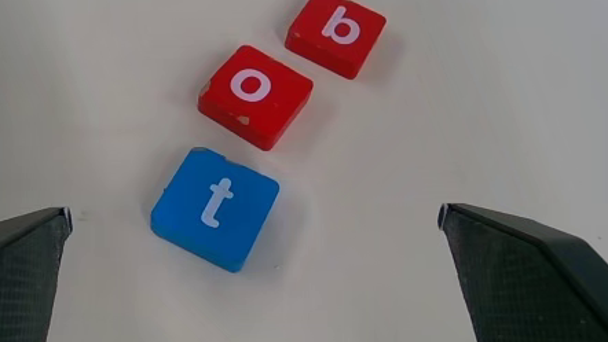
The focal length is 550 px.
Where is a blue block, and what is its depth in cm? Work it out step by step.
Pixel: (213, 208)
Opposite edges: (169, 184), (260, 230)
Size in the image = √((260 − 169)² + (230 − 184)²) = 102 px
Actual size ≈ 3.1 cm
Distance = focal length × actual size ÷ size in the image = 550 × 3.1 ÷ 102 = 16.7 cm
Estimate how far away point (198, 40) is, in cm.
21.1
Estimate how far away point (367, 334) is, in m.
0.158
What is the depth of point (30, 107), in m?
0.191
